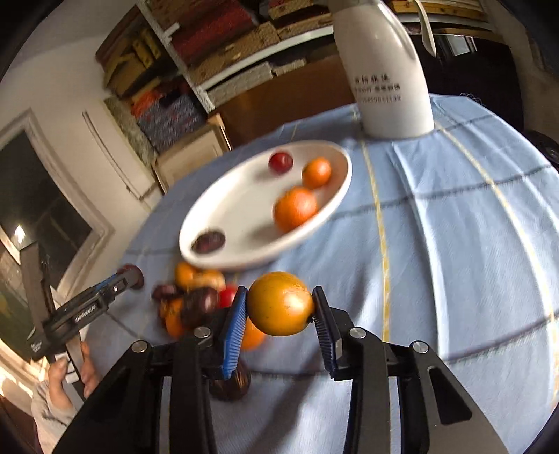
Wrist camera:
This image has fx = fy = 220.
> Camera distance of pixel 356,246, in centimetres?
The depth is 19.5 centimetres.
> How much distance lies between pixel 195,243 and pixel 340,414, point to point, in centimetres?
About 24.2 centimetres, straight-line.
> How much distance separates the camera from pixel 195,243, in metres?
Estimated at 0.260 metres.
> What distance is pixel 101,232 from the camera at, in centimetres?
Maybe 102.3 centimetres.
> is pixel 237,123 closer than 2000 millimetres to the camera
yes
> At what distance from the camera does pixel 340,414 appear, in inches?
That's 4.0 inches.
